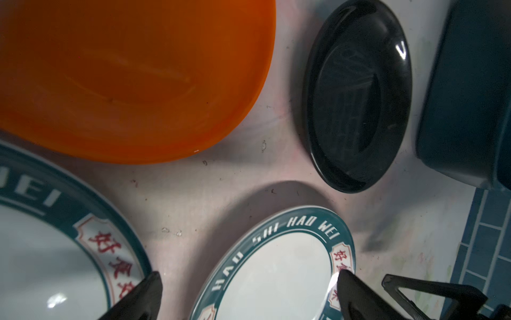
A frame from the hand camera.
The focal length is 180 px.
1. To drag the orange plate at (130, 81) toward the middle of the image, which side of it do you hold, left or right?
Right.
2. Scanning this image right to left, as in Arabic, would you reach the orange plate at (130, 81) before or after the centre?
After.
